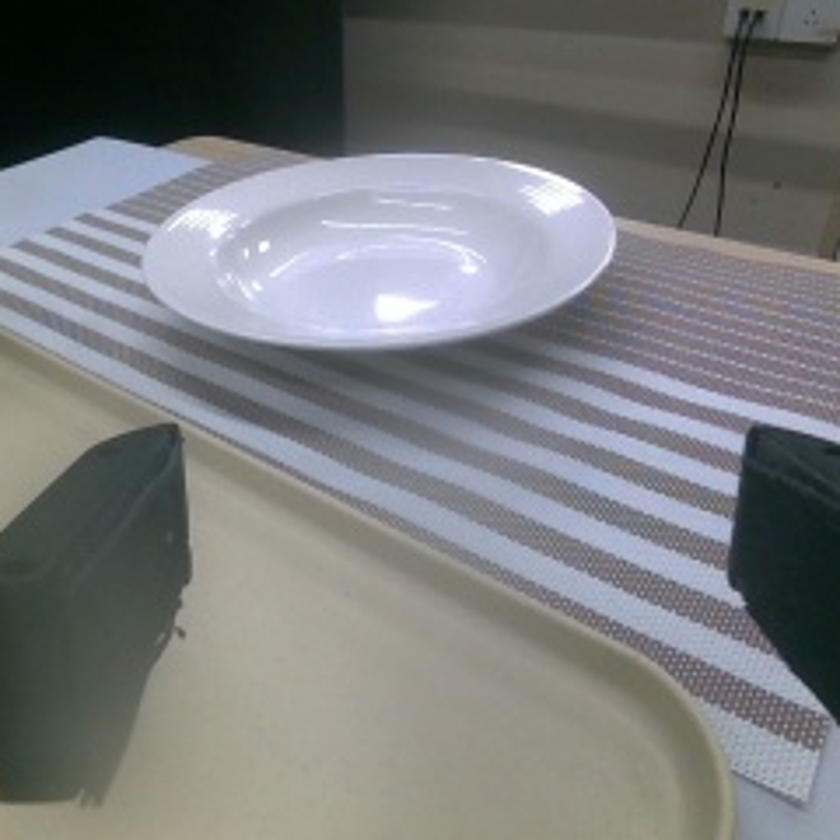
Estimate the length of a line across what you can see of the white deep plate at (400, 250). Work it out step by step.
Physical size ≈ 20.2 cm
Edge pixels: (144, 267), (612, 236)
Size in pixels = √((612 - 144)² + (267 - 236)²) = 469 px
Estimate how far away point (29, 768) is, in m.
0.068
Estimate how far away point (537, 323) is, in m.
0.339
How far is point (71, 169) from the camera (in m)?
0.553
